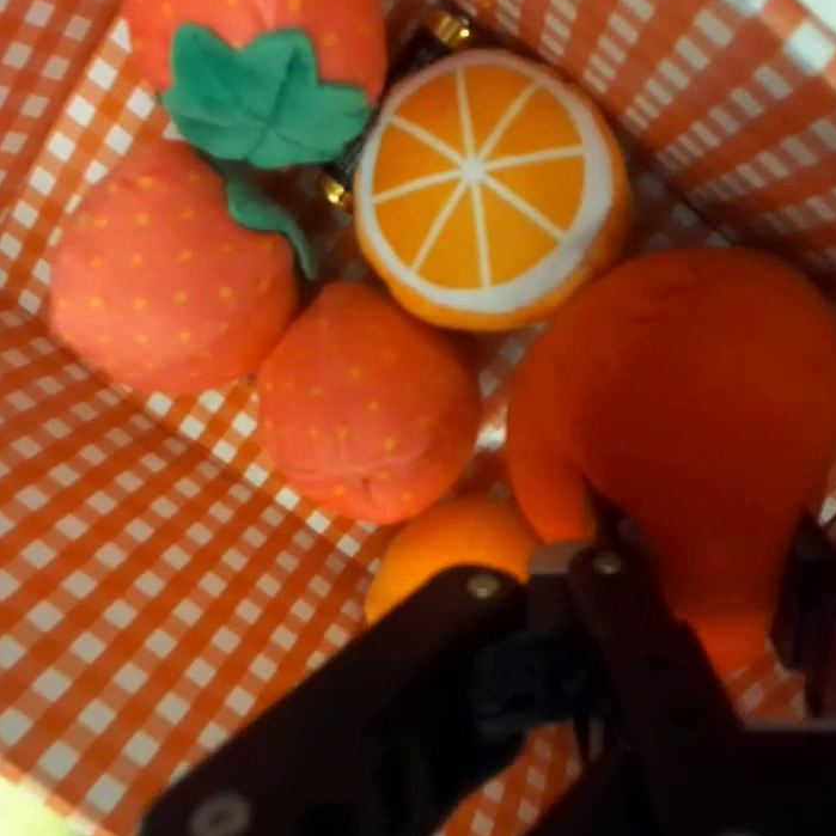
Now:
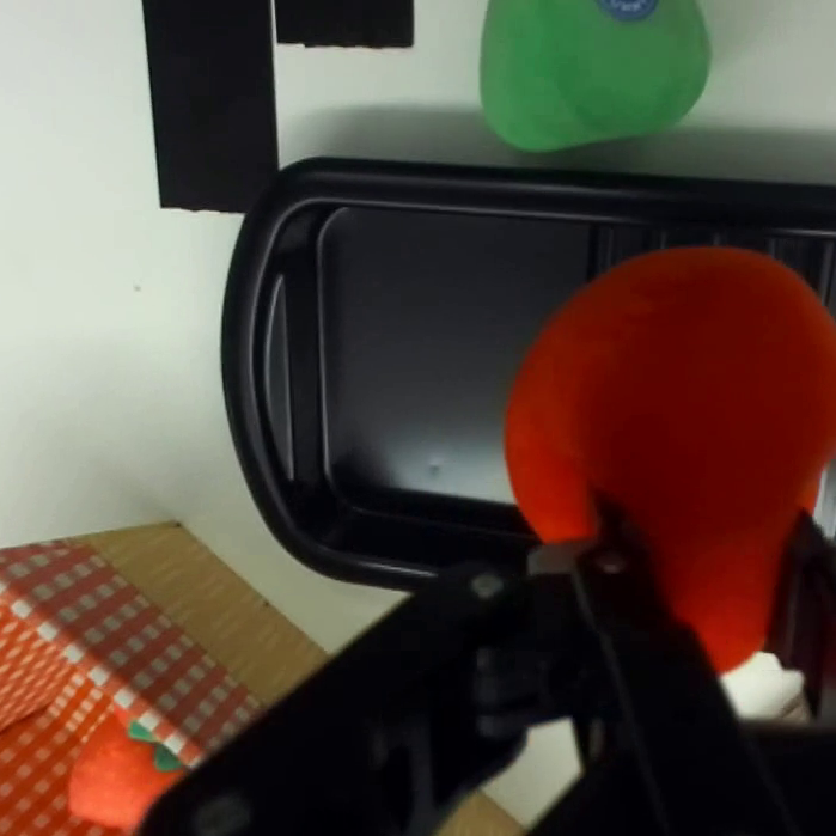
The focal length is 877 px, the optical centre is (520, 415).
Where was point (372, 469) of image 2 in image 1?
out of view
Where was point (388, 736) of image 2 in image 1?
on the gripper
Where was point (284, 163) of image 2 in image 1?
out of view
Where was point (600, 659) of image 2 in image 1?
on the gripper
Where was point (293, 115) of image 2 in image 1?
out of view
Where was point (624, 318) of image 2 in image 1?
moved
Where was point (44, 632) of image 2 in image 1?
out of view
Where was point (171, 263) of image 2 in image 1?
out of view
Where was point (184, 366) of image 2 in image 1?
out of view
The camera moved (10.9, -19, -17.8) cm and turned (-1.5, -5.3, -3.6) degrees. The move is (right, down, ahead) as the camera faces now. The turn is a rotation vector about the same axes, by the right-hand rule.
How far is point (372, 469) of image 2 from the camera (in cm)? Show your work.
Same point in image 1: out of view, so can't triangulate
Estimated depth ≈ 34.4 cm
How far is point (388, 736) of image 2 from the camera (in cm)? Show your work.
Same point in image 1: it moves with the camera, so can't triangulate
Estimated depth ≈ 9.4 cm
